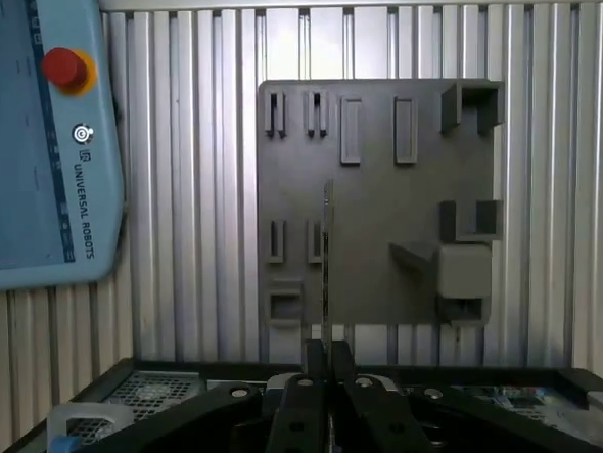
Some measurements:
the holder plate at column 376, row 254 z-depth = 36 centimeters.
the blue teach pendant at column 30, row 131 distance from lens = 33 centimeters.
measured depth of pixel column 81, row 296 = 37 centimeters.
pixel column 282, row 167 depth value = 36 centimeters.
